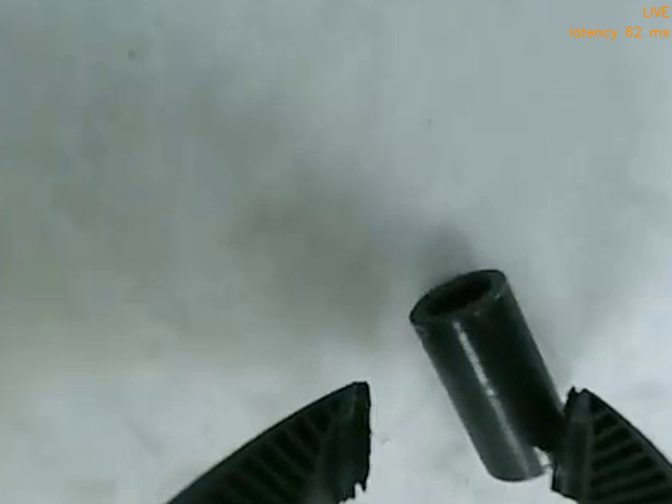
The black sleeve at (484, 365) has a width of 16 mm.
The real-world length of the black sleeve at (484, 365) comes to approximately 35 mm.
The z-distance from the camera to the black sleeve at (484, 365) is 113 mm.
